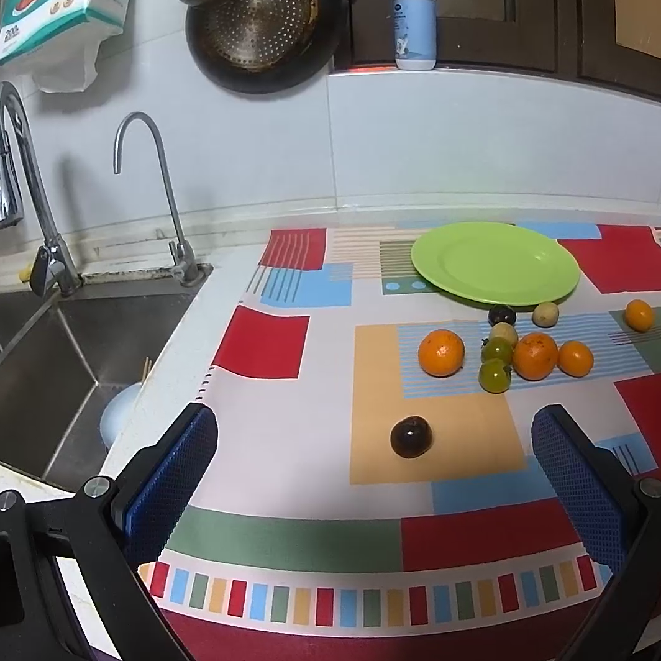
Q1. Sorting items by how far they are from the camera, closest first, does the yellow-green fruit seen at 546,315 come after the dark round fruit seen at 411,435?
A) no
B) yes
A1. B)

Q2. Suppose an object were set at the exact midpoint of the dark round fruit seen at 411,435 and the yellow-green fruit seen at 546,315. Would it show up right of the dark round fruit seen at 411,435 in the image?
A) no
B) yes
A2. B)

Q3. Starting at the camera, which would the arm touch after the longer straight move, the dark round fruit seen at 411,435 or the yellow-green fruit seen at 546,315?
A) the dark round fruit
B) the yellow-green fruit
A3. B)

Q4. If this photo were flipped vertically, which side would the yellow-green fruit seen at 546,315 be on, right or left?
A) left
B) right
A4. B)

